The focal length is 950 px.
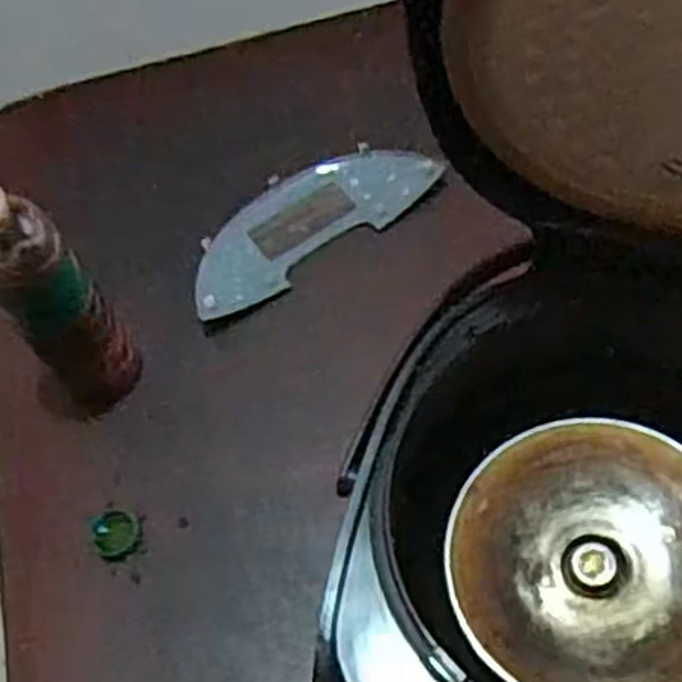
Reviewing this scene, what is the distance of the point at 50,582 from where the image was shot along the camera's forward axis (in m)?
0.64

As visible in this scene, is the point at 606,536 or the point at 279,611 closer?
the point at 606,536

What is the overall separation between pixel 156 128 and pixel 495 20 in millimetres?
450

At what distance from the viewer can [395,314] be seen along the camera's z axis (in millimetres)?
732

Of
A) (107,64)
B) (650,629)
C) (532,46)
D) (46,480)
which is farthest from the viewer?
(107,64)

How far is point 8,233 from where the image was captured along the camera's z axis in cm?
56.9

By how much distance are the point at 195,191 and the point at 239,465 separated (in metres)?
0.24

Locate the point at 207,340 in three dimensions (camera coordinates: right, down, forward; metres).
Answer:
(-0.100, 0.000, 0.728)

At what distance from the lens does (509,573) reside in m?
0.56

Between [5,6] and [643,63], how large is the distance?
1.06 m

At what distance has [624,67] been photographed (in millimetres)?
417

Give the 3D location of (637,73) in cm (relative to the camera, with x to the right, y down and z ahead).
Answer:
(13.1, -11.8, 41.8)

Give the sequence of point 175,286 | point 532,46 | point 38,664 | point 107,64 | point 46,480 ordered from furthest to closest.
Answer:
point 107,64 > point 175,286 > point 46,480 > point 38,664 > point 532,46

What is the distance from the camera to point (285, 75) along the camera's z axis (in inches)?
32.46

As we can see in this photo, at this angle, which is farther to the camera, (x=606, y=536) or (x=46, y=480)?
(x=46, y=480)

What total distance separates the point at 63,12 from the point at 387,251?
29.51 inches

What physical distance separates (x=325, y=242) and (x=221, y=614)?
30.0 cm

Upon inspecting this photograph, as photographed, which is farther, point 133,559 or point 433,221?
point 433,221

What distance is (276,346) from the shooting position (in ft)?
2.39

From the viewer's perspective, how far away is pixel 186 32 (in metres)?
1.35

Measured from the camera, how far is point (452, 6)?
1.321ft

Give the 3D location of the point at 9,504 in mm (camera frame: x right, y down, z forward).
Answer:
(-228, 114, 671)

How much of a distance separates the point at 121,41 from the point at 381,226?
2.365 feet
